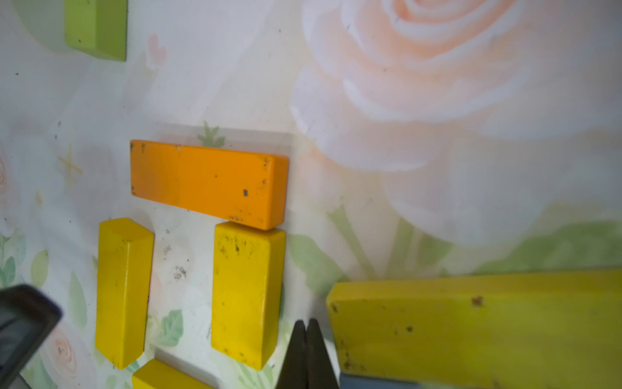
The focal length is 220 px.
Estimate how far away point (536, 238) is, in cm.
6.8
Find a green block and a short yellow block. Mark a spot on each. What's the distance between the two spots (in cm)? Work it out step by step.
Green block: pixel (96, 19), depth ~ 11.4 cm
Short yellow block: pixel (126, 241), depth ~ 12.5 cm
Gap in the image plane ~ 11.0 cm
Depth gap = 12.5 - 11.4 = 1.1 cm
Total distance = sqrt(gap in the image plane**2 + depth gap**2) = sqrt(11.0**2 + 1.1**2) = 11.1 cm
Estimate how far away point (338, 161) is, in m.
0.088
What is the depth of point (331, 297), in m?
0.083
